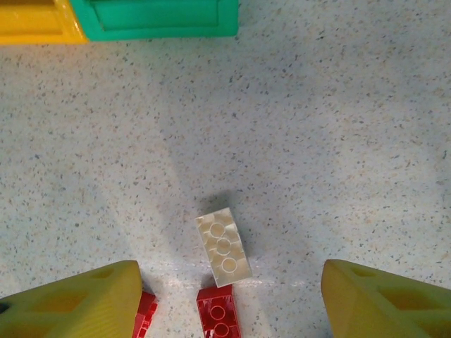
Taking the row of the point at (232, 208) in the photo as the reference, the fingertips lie below it.
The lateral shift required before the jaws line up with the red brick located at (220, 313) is 0.7 centimeters left.
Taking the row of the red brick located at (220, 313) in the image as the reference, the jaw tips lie above it.
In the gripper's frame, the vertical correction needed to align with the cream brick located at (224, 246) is 9.0 centimeters down.
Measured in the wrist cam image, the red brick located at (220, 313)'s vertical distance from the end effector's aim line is 14.6 centimeters down.
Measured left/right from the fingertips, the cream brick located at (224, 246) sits 0.4 centimeters left.
